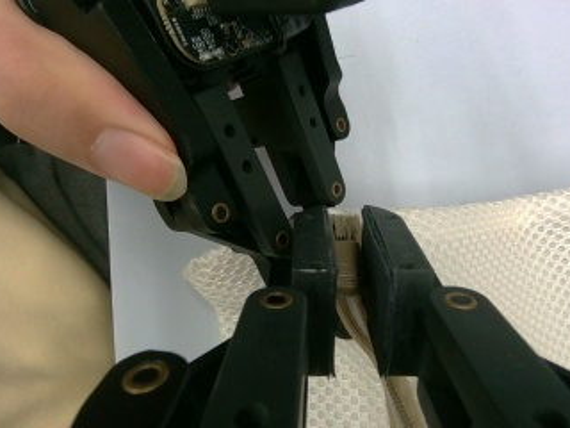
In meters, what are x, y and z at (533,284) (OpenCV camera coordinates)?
(0.102, 0.029, 0.152)

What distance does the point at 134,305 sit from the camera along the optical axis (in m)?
0.166

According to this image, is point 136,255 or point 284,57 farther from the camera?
point 136,255

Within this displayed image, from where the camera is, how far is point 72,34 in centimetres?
9.6

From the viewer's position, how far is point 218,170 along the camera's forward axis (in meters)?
0.109

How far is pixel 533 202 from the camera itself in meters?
0.154

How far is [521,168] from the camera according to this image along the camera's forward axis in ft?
0.552

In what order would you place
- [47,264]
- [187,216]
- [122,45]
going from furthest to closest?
1. [47,264]
2. [187,216]
3. [122,45]

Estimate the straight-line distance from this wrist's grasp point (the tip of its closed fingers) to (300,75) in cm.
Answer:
5.5

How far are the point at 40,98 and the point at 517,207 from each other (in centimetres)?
16.7

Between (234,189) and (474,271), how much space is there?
0.108 meters

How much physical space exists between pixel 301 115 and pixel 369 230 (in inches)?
2.14

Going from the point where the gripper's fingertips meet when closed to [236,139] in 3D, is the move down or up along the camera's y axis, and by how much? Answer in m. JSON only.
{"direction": "up", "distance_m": 0.027}

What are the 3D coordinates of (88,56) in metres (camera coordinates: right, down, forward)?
(-0.047, -0.038, 0.095)

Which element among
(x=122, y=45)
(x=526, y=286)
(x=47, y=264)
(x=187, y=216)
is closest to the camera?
(x=122, y=45)

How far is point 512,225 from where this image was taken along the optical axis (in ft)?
0.510

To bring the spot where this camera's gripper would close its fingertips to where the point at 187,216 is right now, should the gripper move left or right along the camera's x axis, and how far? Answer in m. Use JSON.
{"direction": "left", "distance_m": 0.044}

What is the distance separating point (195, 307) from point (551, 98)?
190 millimetres

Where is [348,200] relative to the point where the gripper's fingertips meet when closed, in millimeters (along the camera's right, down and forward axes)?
(12, -12, 58)

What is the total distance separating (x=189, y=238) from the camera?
17.0 cm

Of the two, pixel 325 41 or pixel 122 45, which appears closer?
pixel 122 45

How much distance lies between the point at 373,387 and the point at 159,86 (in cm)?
12.7

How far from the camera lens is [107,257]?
0.782 feet

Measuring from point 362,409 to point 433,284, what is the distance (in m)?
0.096

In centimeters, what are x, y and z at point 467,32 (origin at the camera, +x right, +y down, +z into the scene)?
(9.1, -9.1, 18.7)

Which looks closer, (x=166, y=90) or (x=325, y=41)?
(x=166, y=90)

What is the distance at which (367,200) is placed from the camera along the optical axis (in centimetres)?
16.9
